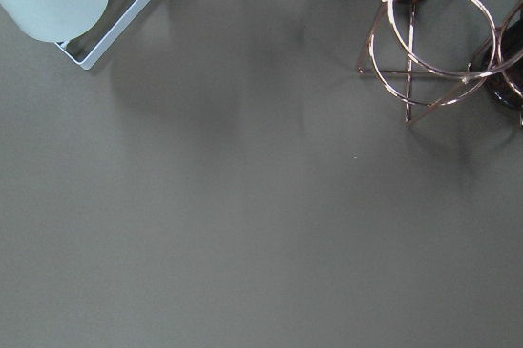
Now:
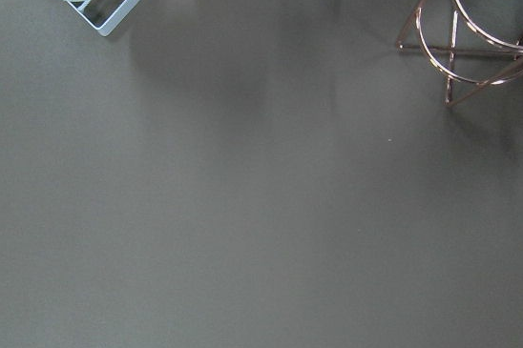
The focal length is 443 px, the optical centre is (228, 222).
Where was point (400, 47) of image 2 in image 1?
[360, 72]
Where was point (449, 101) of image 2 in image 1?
[408, 120]
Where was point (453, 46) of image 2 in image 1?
[410, 69]
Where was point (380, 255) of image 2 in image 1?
[351, 267]
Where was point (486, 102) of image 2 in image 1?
[443, 120]
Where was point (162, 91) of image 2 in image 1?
[142, 119]
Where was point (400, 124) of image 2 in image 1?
[364, 143]
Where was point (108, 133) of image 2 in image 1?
[92, 160]
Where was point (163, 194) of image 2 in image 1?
[146, 215]
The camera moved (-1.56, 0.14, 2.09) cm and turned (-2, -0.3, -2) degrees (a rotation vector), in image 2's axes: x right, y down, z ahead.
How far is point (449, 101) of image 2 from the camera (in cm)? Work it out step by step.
Match in image 1: (408, 120)
Lens distortion: small
With the camera's turn undone = (408, 120) rotated by (2, 0.3, 2) degrees = (416, 110)
Shift in x = 416 − 449 = -33 px
Pixels from centre = 416 − 228 = 188 px
Depth = (focal length × move right − pixels from centre × move ahead) / shift = (443 × (-1.56) − 188 × 2.09) / (-33) = (-691.08 − 392.92) / (-33) = -1084 / (-33) = 32.8 cm
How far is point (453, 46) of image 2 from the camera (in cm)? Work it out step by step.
Match in image 1: (410, 69)
Lens distortion: small
With the camera's turn undone = (410, 69) rotated by (2, 0.3, 2) degrees = (421, 58)
Shift in x = 421 − 453 = -32 px
Pixels from centre = 421 − 228 = 193 px
Depth = (focal length × move right − pixels from centre × move ahead) / shift = (443 × (-1.56) − 193 × 2.09) / (-32) = (-691.08 − 403.37) / (-32) = -1094.45 / (-32) = 34.2 cm
